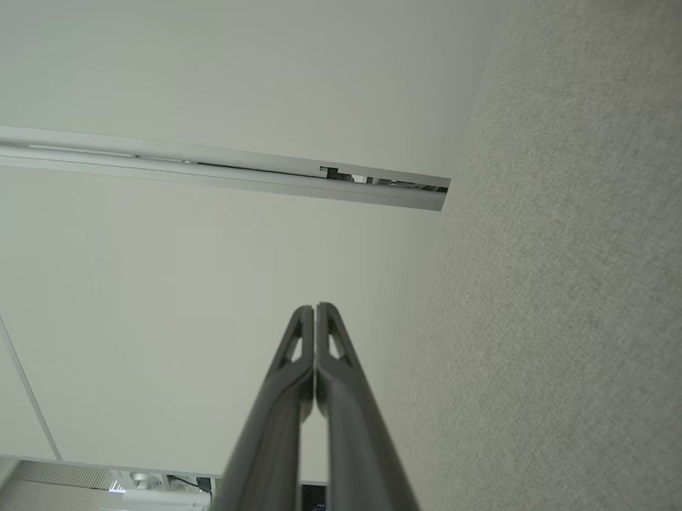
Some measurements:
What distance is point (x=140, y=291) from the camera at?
Roughly 76.3 cm from the viewpoint.
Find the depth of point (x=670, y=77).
I'd say 16.1 cm.
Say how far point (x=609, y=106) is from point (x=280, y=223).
approx 59.7 cm
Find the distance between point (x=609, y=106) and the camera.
19.3 cm from the camera.
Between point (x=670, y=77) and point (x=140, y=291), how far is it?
Around 86.8 cm.
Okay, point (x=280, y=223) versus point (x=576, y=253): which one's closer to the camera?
That's point (x=576, y=253).
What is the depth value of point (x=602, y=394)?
About 16.7 cm.
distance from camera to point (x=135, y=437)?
Roughly 94.6 cm from the viewpoint.
